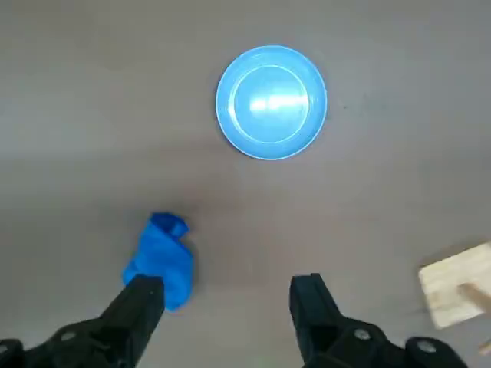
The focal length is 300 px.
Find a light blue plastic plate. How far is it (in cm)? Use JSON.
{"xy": [271, 95], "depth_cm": 53.9}
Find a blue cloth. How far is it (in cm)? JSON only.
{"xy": [161, 256], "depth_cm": 56.0}
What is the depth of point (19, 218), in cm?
58.2
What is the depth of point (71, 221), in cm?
58.6
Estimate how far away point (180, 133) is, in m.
0.555
